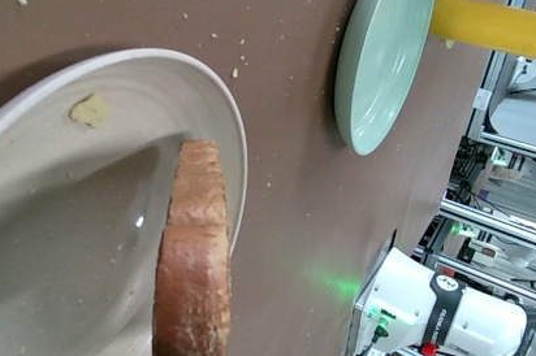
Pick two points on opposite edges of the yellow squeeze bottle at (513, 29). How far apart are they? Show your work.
Actual size ≈ 4.6 cm
Opposite edges: (509, 52), (518, 8)
Size in the image = sqrt((518 - 509)^2 + (52 - 8)^2) = 45 px
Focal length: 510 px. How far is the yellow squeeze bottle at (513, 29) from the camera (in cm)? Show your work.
Depth = focal length * actual size / size in the image = 510 * 4.6 / 45 = 52.1 cm
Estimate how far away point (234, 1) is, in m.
0.27
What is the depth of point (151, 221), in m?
0.26
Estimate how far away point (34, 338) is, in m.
0.21
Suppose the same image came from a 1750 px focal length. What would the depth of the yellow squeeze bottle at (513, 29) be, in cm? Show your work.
Depth = focal length * actual size / size in the image = 1750 * 4.6 / 45 = 178.9 cm
